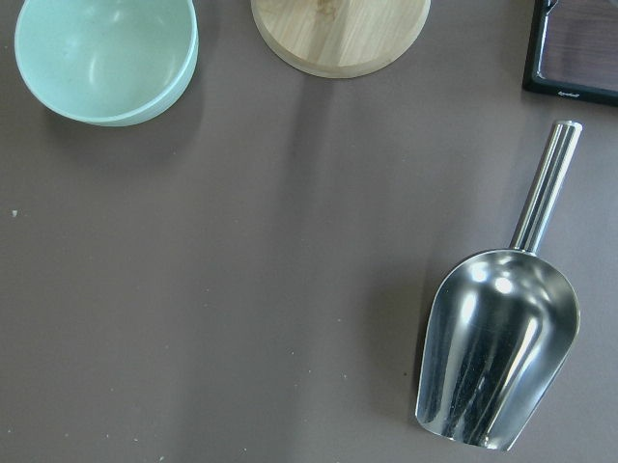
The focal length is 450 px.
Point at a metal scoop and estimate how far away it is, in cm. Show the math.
Location: (503, 327)
Endpoints: (466, 259), (579, 311)
Size in pixels = √((579 − 466)² + (311 − 259)²) = 124 px
True size ≈ 8.1 cm
Depth = focal length × true size ÷ size in pixels = 450 × 8.1 ÷ 124 = 29.4 cm
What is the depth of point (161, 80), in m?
0.36
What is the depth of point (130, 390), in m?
0.35
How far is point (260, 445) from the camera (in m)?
0.34
